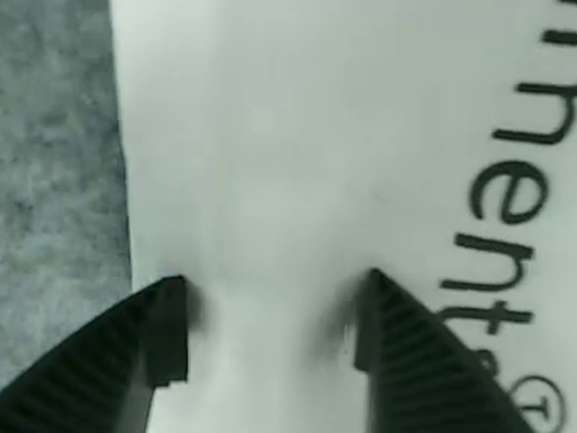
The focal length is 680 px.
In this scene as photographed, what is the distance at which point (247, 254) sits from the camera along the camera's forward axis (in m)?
0.121

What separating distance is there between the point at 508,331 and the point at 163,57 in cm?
8.0

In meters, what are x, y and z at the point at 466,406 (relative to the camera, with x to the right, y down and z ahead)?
(0.024, 0.025, 0.096)

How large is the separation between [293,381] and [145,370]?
3.3 cm

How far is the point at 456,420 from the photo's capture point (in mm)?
94

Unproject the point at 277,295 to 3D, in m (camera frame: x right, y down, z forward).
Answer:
(-0.002, 0.014, 0.124)

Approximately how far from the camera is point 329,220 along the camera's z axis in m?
0.118

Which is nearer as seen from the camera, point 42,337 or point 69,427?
point 69,427

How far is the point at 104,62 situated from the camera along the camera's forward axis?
0.337ft

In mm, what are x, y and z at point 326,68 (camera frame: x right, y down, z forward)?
(6, -24, 108)

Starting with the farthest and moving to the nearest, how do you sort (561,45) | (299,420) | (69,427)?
1. (299,420)
2. (561,45)
3. (69,427)

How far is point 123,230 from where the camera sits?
0.375ft

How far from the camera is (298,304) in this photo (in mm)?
125

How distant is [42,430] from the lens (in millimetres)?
90

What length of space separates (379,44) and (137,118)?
40 mm

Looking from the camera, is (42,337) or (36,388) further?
(42,337)

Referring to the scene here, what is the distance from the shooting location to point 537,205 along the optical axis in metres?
0.123

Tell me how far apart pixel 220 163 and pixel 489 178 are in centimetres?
4.6

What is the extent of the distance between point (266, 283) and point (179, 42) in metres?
0.045

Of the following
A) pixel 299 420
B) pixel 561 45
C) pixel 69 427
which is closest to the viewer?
pixel 69 427

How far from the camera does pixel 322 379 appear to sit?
5.17 inches

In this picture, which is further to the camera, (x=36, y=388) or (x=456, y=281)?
(x=456, y=281)

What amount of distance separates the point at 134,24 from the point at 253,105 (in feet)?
0.075
